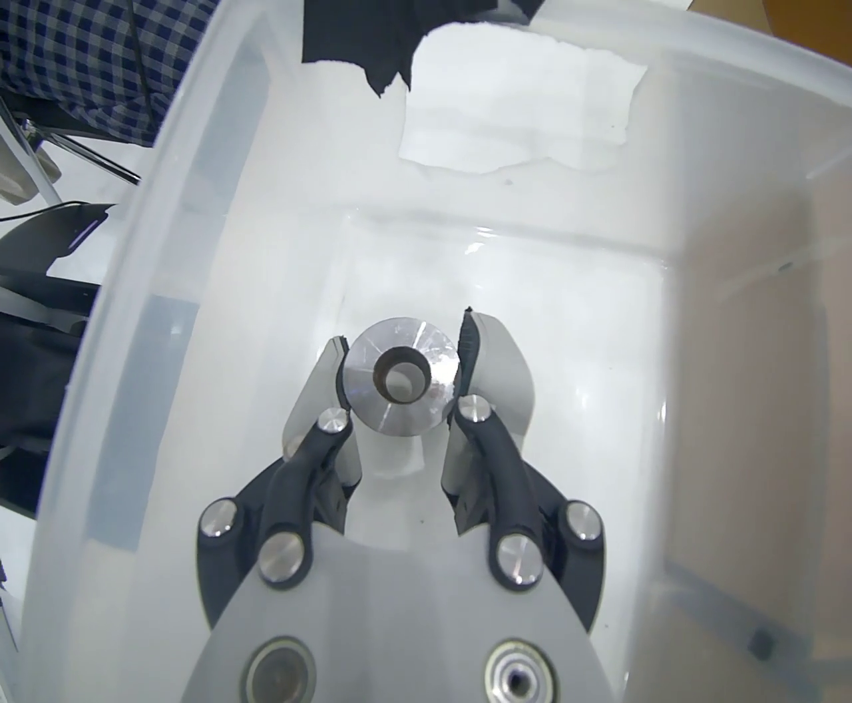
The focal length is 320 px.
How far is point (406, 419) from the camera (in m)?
0.101
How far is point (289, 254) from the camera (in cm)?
16.4
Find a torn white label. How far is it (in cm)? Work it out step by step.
Position in the image: (520, 105)
Endpoints: (412, 86), (627, 124)
Size in the image = sqrt((627 - 412)**2 + (124 - 86)**2) = 218 px
Physical size ~ 7.1 cm
Depth = focal length * physical size / size in the image = 320 * 7.1 / 218 = 10.4 cm
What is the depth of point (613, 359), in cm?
15.0
